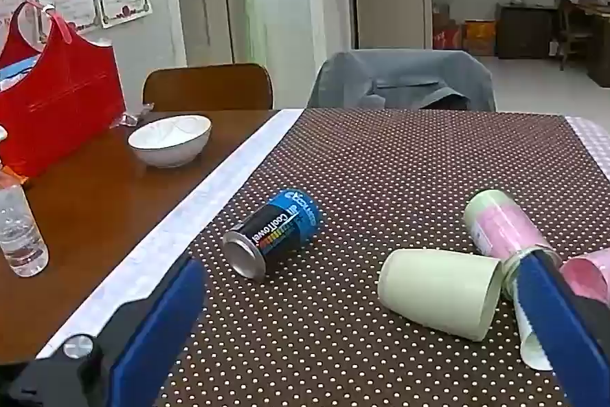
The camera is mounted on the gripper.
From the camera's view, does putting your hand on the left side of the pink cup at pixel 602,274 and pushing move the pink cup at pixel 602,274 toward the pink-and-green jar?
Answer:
no
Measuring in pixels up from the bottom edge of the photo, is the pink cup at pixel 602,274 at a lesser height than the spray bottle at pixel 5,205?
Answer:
yes
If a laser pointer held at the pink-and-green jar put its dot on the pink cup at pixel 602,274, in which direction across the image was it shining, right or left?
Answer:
right
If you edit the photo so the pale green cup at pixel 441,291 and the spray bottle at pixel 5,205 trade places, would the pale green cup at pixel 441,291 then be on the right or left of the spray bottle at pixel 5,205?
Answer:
left
